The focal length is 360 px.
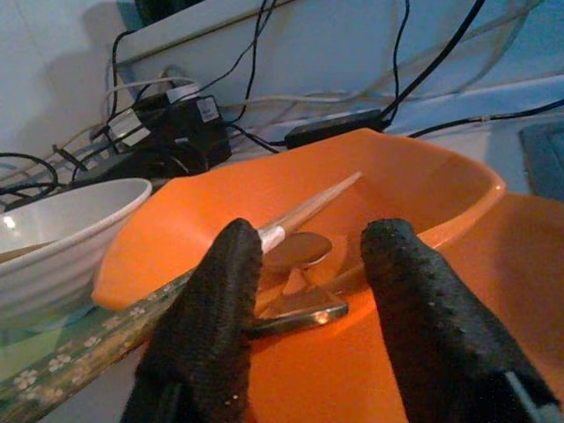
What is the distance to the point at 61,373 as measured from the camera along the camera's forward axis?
3.11 inches

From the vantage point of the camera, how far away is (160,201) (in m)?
0.242

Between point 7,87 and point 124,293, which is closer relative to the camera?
point 124,293

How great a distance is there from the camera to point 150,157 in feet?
1.430

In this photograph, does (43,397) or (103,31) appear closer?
(43,397)

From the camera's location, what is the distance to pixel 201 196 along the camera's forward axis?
0.843ft

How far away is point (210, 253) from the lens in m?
0.085

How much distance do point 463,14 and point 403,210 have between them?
31.3cm

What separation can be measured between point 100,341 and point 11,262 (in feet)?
0.454

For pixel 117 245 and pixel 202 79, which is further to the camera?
pixel 202 79

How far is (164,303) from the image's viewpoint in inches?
3.93

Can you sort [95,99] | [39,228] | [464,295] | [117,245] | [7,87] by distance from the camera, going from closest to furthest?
1. [464,295]
2. [117,245]
3. [39,228]
4. [7,87]
5. [95,99]

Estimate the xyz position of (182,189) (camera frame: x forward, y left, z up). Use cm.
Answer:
(25.5, 7.2, 1.5)

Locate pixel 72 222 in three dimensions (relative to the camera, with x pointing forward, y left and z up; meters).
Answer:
(0.306, 0.182, -0.010)

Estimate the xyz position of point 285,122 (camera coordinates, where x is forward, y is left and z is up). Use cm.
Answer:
(55.6, -0.1, 13.7)

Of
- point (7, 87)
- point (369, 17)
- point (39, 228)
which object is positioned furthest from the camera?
point (7, 87)

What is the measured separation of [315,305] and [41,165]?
583 mm

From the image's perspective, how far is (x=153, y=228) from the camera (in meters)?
0.225

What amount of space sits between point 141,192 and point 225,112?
1.171 feet

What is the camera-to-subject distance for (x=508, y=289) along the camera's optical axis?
0.524ft

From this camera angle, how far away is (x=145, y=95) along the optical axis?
62.5cm

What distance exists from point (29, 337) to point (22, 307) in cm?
3.3
